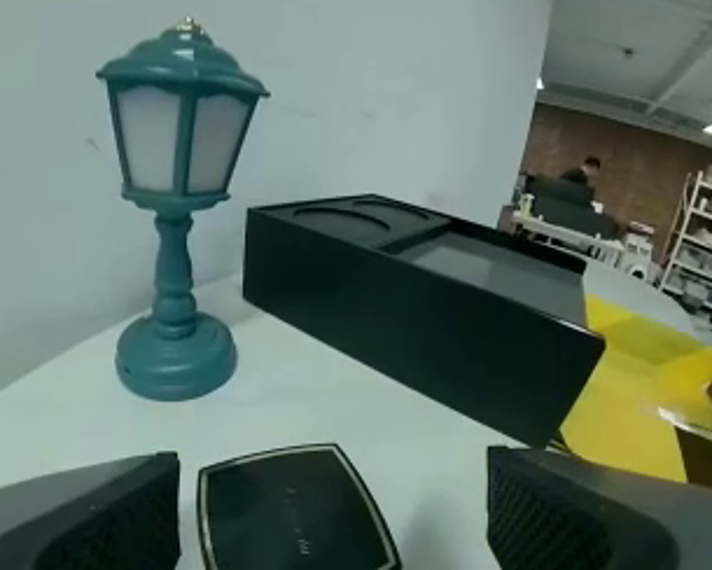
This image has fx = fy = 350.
Prompt: which is nearer, the teal lantern-shaped lamp near [178, 232] or the black box near [421, 311]
Response: the teal lantern-shaped lamp

Prompt: How far does the camera sit from the small black square makeup compact near [295, 536]?
Response: 111mm

Prompt: I want to know how far the small black square makeup compact near [295, 536] is from the surface at [215, 332].
Response: 136mm

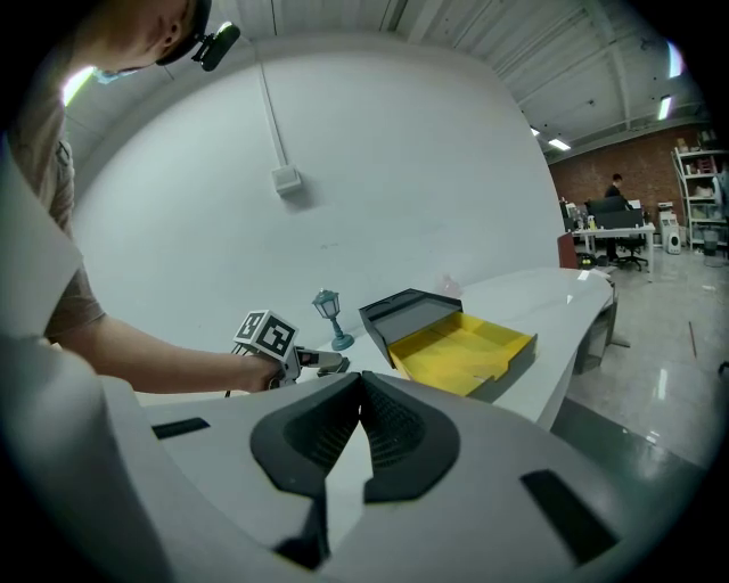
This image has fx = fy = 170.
Prompt: which is nearer, the black box near [412, 313] or the surface at [455, 195]
Response: the black box near [412, 313]

Prompt: How far does the camera sit from the surface at [281, 172]?
Response: 475mm

Prompt: I want to know how far the surface at [410, 309] is from the black box near [412, 313].
Response: 34mm

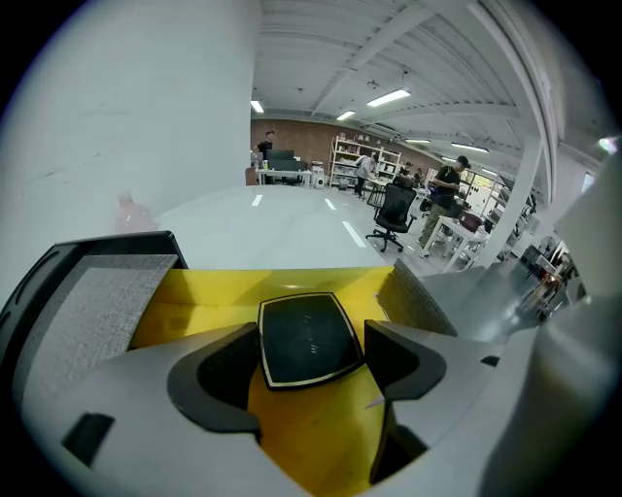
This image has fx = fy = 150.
Prompt: which is nearer, the surface at [181, 190] or the open makeup box near [194, 307]
Response: the open makeup box near [194, 307]

Prompt: How far does the camera sit from the surface at [276, 211]?
Response: 320mm

Prompt: I want to know how far the black compact near [308, 335] is from the surface at [181, 190].
Response: 616mm

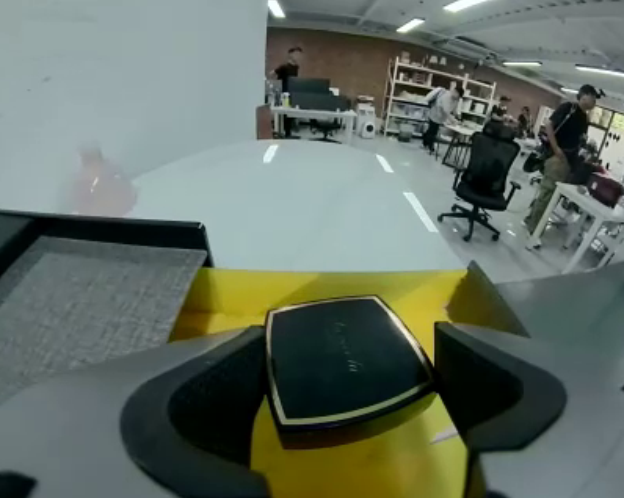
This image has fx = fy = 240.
Prompt: which is nearer, the compact near [344, 356] or the surface at [347, 60]
Response: the compact near [344, 356]

Prompt: How far does the camera sit from the surface at [433, 144]?
Response: 4156mm

Prompt: I want to know how far the compact near [344, 356] is from the surface at [552, 179].
Response: 2927mm

